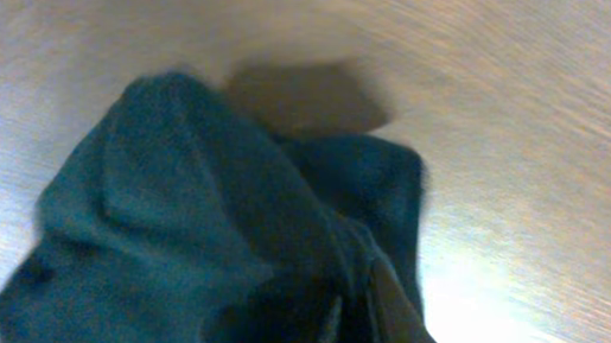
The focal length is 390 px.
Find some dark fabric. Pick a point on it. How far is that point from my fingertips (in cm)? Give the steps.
Where the fingertips would meet: pixel (352, 276), depth ≈ 9.5 cm
Dark fabric: pixel (137, 280), depth ≈ 18.4 cm
Ahead = object depth − fingertip depth = 18.4 − 9.5 = 8.9 cm
Right of the fingertips ≈ -10.4 cm
Down from the fingertips ≈ 3.5 cm
Total distance = √(ahead² + right² + down²) = √(8.9² + (-10.4)² + 3.5²) = 14.1 cm
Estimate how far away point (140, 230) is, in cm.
18.4
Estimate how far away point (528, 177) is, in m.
0.258
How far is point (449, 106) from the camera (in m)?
0.242
